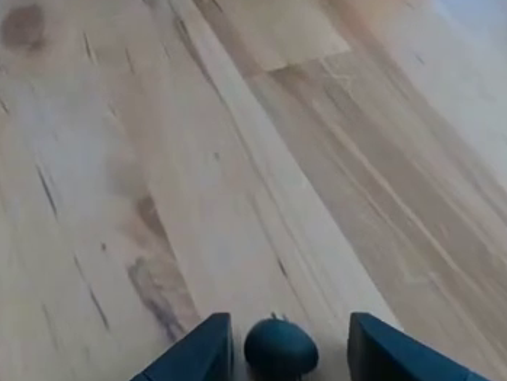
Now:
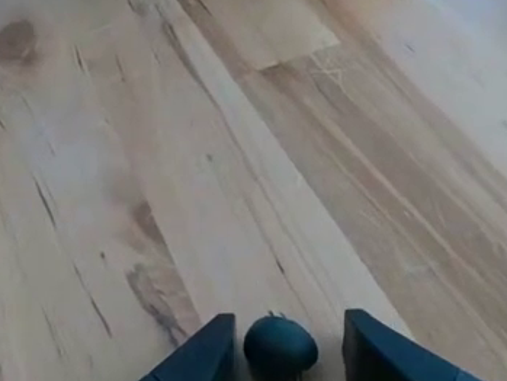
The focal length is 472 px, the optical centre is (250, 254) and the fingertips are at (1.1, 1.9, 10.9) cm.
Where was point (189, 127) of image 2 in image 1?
[196, 123]
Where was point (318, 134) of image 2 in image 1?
[325, 138]
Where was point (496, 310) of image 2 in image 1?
[494, 324]
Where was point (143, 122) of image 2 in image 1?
[150, 115]
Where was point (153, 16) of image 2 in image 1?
[164, 10]
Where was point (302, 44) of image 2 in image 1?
[313, 48]
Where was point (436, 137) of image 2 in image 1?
[441, 148]
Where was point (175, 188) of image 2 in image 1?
[179, 183]
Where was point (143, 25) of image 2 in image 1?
[154, 17]
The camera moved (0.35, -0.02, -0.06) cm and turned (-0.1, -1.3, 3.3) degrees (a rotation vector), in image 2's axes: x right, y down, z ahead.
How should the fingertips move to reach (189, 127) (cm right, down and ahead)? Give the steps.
In image 1: (196, 123)
Lens distortion: small, but the parallax is too slight for a reliable depth
Depth by eye ≈ 14.9 cm
Right of the camera = (x − centre x) × depth / focal length = (189 − 250) × 14.9 / 472 = -1.9 cm
Down from the camera = (y − centre y) × depth / focal length = (127 − 254) × 14.9 / 472 = -4.0 cm
From the fingertips = (right, down, depth) − fingertips = (-1.9, -4.0, 14.9) − (1.1, 1.9, 10.9) = (-3.0, -5.9, 4.0) cm
Between the fingers? no
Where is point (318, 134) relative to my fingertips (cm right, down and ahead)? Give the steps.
In image 1: (325, 138)
Lens distortion: small
With the camera's turn undone = (325, 138) rotated by (0.1, 1.3, -3.3) degrees = (329, 132)
Shift in x = 329 − 318 = 11 px
Pixels from centre = 329 − 250 = 79 px
Depth = (focal length × move right − pixels from centre × move ahead) / shift = (472 × 0.35 − 79 × (-0.06)) / 11 = (165.2 − (-4.74)) / 11 = 169.94 / 11 = 15.4 cm
Right of the camera = (x − centre x) × depth / focal length = (318 − 250) × 15.4 / 472 = 2.2 cm
Down from the camera = (y − centre y) × depth / focal length = (134 − 254) × 15.4 / 472 = -3.9 cm
From the fingertips = (right, down, depth) − fingertips = (2.2, -3.9, 15.4) − (1.1, 1.9, 10.9) = (1.1, -5.8, 4.5) cm
Between the fingers? no
